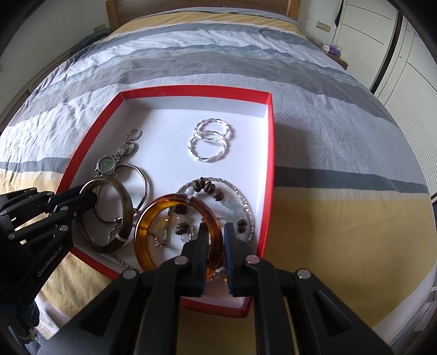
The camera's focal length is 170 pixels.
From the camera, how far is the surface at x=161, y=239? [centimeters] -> Approx. 13.0 cm.
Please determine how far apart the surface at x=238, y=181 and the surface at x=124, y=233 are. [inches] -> Approx. 4.4 in.
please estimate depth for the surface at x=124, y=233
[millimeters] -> Approx. 124 mm.
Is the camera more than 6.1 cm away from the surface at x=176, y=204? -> Yes.
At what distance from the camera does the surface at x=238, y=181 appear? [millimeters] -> Approx. 154 mm.
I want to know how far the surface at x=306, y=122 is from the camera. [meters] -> Approx. 0.194 m.
